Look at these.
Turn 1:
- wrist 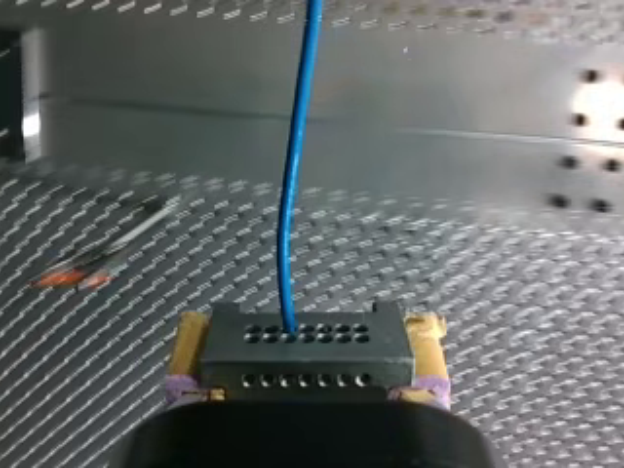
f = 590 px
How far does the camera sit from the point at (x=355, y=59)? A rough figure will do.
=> 0.43 meters.
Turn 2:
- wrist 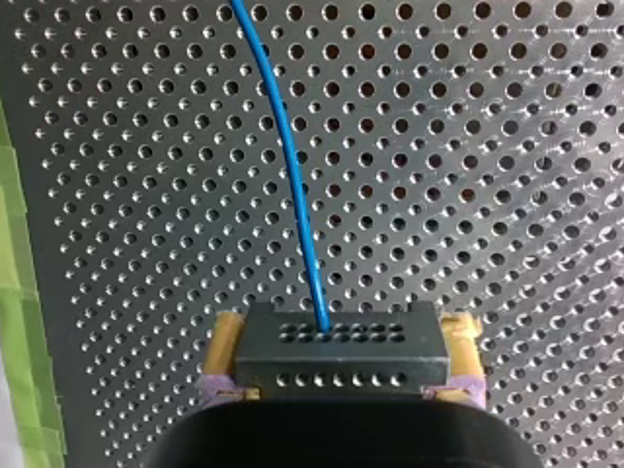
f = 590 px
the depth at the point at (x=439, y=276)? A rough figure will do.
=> 0.37 meters.
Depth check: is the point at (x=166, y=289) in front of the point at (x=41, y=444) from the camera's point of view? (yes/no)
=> Yes.
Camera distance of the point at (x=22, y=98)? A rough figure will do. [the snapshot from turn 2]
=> 0.38 meters.
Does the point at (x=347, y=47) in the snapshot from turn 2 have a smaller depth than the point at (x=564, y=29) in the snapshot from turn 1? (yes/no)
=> Yes.
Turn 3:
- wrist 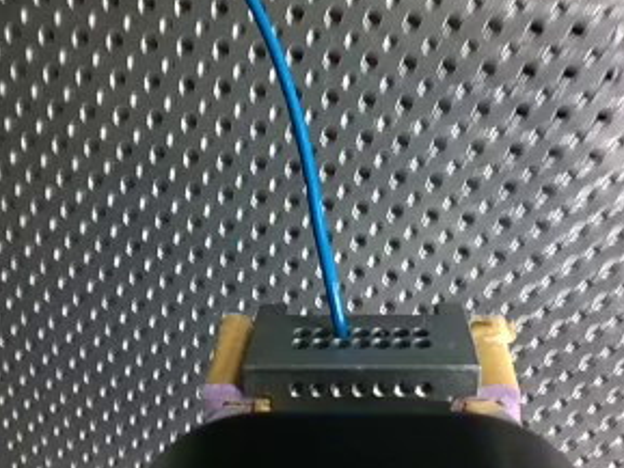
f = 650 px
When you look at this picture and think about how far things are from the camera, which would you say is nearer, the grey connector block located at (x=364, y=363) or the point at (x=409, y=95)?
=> The grey connector block located at (x=364, y=363).
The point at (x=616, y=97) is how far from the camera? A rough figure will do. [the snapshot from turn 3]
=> 0.32 meters.
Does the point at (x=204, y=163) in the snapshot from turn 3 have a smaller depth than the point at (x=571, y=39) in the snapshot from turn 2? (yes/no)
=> No.
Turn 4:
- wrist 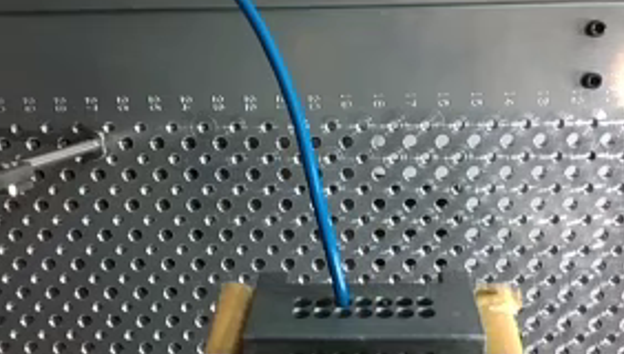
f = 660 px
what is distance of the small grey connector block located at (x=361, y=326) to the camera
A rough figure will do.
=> 0.11 meters.
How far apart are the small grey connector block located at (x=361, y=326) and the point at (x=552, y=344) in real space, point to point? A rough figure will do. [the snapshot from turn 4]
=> 0.36 meters.
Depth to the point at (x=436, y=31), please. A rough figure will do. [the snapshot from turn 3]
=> 0.32 meters.
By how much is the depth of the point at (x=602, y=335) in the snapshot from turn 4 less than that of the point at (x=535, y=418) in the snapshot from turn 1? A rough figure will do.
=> 0.08 meters.
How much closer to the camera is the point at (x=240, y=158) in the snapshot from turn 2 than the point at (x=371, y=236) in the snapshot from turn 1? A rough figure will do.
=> 0.10 meters.
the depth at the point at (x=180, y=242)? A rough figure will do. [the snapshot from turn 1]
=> 0.48 meters.
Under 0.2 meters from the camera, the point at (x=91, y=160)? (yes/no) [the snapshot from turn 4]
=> No.
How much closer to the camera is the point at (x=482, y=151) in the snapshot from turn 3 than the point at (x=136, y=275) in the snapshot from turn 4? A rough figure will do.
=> 0.11 meters.
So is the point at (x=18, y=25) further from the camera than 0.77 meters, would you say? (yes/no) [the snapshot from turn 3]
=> No.
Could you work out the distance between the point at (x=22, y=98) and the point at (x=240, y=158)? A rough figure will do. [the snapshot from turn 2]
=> 0.14 meters.
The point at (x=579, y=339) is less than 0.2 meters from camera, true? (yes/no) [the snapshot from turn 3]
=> No.
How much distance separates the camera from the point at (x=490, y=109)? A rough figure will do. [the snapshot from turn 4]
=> 0.40 meters.
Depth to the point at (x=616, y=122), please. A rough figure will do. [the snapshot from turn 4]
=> 0.40 meters.
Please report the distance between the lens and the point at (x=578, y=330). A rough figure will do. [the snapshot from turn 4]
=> 0.42 meters.
